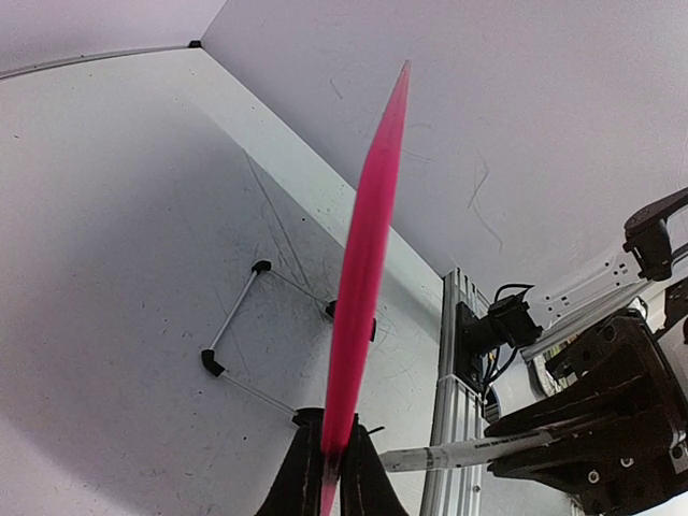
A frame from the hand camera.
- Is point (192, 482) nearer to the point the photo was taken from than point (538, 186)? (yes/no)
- Yes
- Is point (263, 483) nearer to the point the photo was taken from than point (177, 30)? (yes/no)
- Yes
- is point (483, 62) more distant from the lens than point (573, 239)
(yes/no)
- No
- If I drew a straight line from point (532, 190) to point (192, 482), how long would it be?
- 28.0 in
